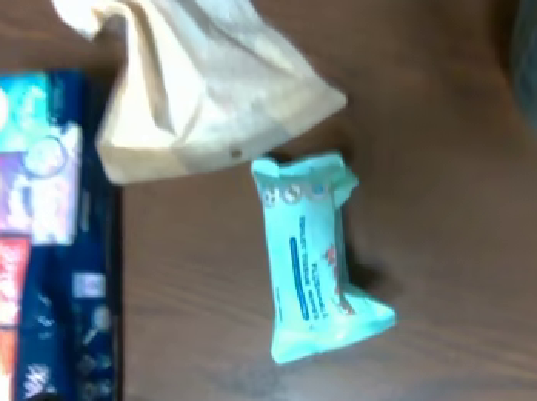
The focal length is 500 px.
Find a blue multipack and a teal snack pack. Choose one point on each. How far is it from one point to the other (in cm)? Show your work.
Blue multipack: pixel (34, 277), depth ≈ 29.4 cm
Teal snack pack: pixel (316, 261), depth ≈ 28.8 cm
Offset across the image ≈ 16.7 cm
Depth offset = 29.4 − 28.8 = 0.6 cm
Total distance = √(offset across the image² + depth offset²) = √(16.7² + 0.6²) = 16.7 cm
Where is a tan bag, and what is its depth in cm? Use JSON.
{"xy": [196, 77], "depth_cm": 31.6}
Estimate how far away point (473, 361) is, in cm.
32.0
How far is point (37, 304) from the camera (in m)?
0.29
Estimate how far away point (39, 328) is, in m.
0.29
